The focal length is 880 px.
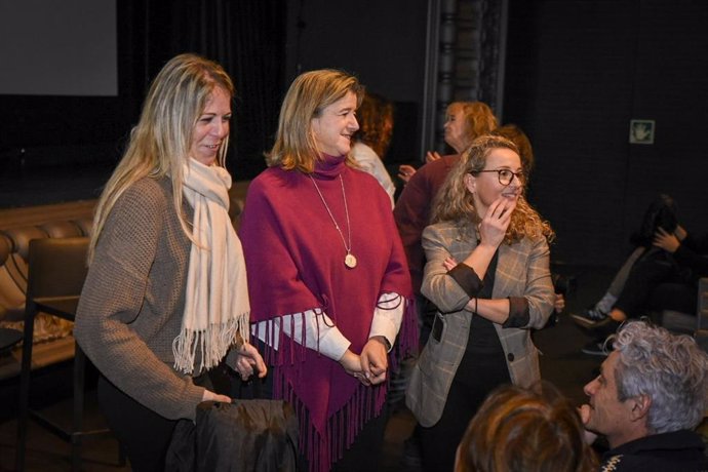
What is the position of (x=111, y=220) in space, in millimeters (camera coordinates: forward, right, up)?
(1818, -502, 33)

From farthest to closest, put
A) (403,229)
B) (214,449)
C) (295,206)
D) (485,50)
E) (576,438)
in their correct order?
(485,50) > (403,229) > (295,206) > (214,449) > (576,438)

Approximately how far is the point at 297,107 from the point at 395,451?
1877 mm

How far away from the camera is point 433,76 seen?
6848 millimetres

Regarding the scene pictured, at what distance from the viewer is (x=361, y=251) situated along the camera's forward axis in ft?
7.72

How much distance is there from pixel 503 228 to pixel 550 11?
5.92m

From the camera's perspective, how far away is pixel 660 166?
24.9ft

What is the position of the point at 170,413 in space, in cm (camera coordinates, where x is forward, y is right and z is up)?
(185, -39, -37)

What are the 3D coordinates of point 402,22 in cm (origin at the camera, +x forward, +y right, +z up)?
(712, 40, 173)

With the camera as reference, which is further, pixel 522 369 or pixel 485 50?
pixel 485 50

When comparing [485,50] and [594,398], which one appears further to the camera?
[485,50]

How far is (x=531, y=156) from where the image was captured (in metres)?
3.56

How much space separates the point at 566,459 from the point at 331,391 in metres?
1.09

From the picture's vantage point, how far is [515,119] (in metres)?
7.95

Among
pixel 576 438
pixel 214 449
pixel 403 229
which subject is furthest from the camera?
pixel 403 229

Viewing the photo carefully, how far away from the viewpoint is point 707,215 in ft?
24.4

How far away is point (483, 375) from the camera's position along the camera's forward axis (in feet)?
7.96

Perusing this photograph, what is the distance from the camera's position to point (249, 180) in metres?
6.42

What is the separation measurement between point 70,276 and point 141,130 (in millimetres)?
1576

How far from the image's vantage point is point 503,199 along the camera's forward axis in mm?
2441

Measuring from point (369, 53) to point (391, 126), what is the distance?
3.30 meters

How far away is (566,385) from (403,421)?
1.10m
